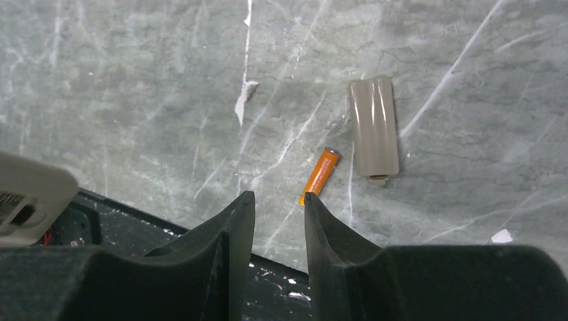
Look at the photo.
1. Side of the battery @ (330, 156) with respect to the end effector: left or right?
Right
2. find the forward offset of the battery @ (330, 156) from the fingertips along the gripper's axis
3.6 centimetres
